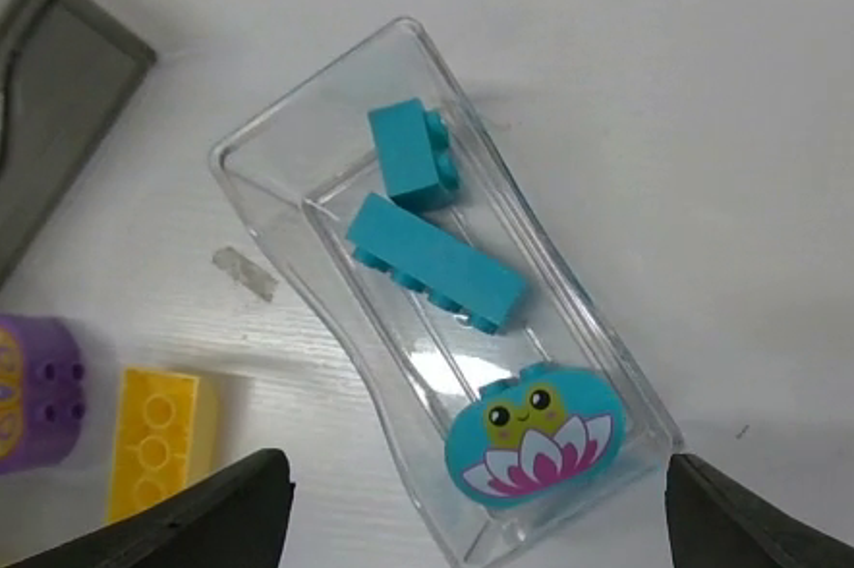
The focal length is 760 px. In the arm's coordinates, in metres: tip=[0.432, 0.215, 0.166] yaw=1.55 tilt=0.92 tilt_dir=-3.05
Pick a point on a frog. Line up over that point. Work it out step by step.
Frog: at (532, 441)
Spot straight below the gripper: (535, 443)
Gap right in the picture ~ -0.001 m
Gap up in the picture ~ 0.001 m
Picture right, in the arm's axes = (cos(yaw), sin(yaw)) = (cos(1.55), sin(1.55)) = (0.021, 1.000)
Picture up, in the arm's axes = (-sin(yaw), cos(yaw)) = (-1.000, 0.021)
Move = gap right * picture right + gap up * picture up = -0.001 * (0.021, 1.000) + 0.001 * (-1.000, 0.021) = (-0.001, -0.001) m
Goal = tip + move = (0.432, 0.215) + (-0.001, -0.001) = (0.431, 0.214) m
Length of the move = sqrt((-0.001)**2 + (-0.001)**2) = 0.001 m
Already lined up (within 0.02 m)? 0.001 < 0.02, so yes
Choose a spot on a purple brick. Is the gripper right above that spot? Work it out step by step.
Purple brick: at (8, 389)
Spot straight below the gripper: (535, 443)
Gap right in the picture ~ -0.198 m
Gap up in the picture ~ 0.019 m
Picture right, in the arm's axes = (cos(yaw), sin(yaw)) = (cos(1.55), sin(1.55)) = (0.021, 1.000)
Picture up, in the arm's axes = (-sin(yaw), cos(yaw)) = (-1.000, 0.021)
Move = gap right * picture right + gap up * picture up = -0.198 * (0.021, 1.000) + 0.019 * (-1.000, 0.021) = (-0.023, -0.198) m
Goal = tip + move = (0.432, 0.215) + (-0.023, -0.198) = (0.409, 0.017) m
Length of the move = sqrt((-0.023)**2 + (-0.198)**2) = 0.199 m
Lined up (within 0.02 m)? 0.199 >= 0.02, so no
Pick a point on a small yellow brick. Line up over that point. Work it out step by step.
Small yellow brick: at (163, 441)
Spot straight below the gripper: (535, 443)
Gap right in the picture ~ -0.143 m
Gap up in the picture ~ -0.001 m
Picture right, in the arm's axes = (cos(yaw), sin(yaw)) = (cos(1.55), sin(1.55)) = (0.021, 1.000)
Picture up, in the arm's axes = (-sin(yaw), cos(yaw)) = (-1.000, 0.021)
Move = gap right * picture right + gap up * picture up = -0.143 * (0.021, 1.000) + (-0.001) * (-1.000, 0.021) = (-0.002, -0.143) m
Goal = tip + move = (0.432, 0.215) + (-0.002, -0.143) = (0.430, 0.072) m
Length of the move = sqrt((-0.002)**2 + (-0.143)**2) = 0.143 m
Already lined up (within 0.02 m)? 0.143 >= 0.02, so no
